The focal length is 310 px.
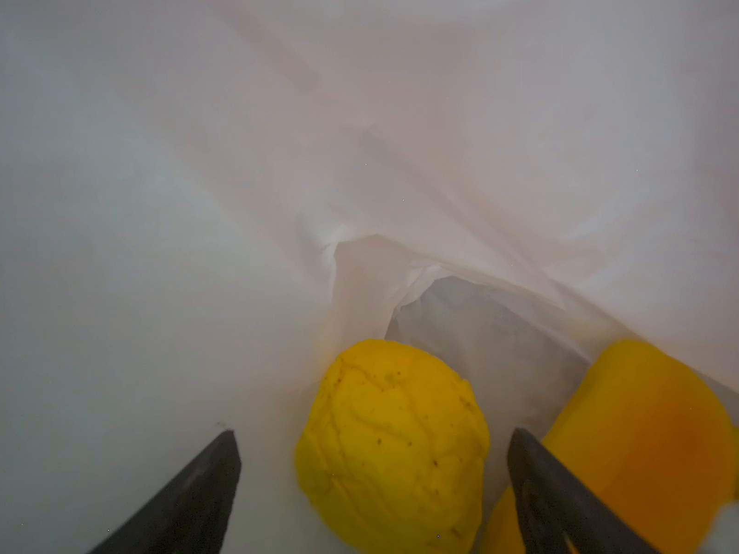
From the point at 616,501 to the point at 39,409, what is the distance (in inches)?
10.29

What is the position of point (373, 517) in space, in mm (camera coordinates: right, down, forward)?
(1, 68, 96)

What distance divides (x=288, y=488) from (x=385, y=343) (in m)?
0.081

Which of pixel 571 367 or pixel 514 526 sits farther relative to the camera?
pixel 571 367

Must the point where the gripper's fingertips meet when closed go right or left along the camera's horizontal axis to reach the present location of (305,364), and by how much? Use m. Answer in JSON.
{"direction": "left", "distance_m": 0.034}

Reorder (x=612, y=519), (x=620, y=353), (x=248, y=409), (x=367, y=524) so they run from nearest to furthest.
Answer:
(x=612, y=519) < (x=367, y=524) < (x=620, y=353) < (x=248, y=409)

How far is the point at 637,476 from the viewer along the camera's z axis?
10.7 cm

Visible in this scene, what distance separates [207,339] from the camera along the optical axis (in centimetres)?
18.2

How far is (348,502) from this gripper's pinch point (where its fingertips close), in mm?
19

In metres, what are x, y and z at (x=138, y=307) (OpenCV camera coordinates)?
(-0.144, 0.018, 0.195)

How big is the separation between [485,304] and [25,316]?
279mm

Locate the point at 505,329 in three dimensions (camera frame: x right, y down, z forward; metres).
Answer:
(0.076, 0.027, 0.173)

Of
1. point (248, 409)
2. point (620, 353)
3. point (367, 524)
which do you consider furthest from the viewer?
point (248, 409)

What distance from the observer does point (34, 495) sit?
148 mm

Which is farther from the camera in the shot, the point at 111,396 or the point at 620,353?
the point at 111,396

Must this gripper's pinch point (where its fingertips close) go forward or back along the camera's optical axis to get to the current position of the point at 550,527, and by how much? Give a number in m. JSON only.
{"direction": "back", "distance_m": 0.018}

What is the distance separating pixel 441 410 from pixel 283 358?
10.1 cm

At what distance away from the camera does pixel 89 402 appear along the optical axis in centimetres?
16.6

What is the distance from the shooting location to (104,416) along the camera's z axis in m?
0.162

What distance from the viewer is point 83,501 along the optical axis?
0.146 m

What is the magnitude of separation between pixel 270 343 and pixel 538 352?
0.147m

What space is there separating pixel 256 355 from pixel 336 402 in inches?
3.43

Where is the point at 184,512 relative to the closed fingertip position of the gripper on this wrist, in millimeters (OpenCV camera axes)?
(-40, 1, -25)

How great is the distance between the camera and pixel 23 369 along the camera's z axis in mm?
175

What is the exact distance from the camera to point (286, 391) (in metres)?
0.165

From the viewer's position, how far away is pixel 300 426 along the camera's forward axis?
15.6cm

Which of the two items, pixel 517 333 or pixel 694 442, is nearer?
pixel 694 442
